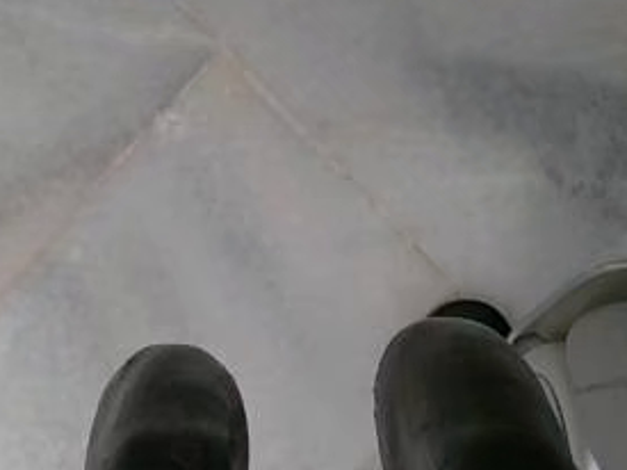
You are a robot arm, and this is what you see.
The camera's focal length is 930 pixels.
Query: Find the distance between point 489,281 and point 295,329. In cm, please. Tell me briefly.
Result: Somewhere around 13.8 centimetres.
Query: In this photo, does point 489,281 lie less than 100 centimetres from the point the shot was taken from? Yes or no?
Result: yes
Query: Distance, point 99,320 to point 448,85 in cm? Tell me briefly.
Result: Looks like 29.3 centimetres.
Query: How far back from the lens is point 69,245 in cm? Tell me briefly.
Result: Roughly 65.8 centimetres from the viewpoint.
Query: Could you estimate how far point 99,320 is from the camera in cm? Tell me briefly.
Result: Its depth is about 65.5 centimetres.
Query: If you measured straight from point 224,201 to point 69,245 with a ruler, what would you get in cm? Tell me briefly.
Result: It comes to 11.6 centimetres.
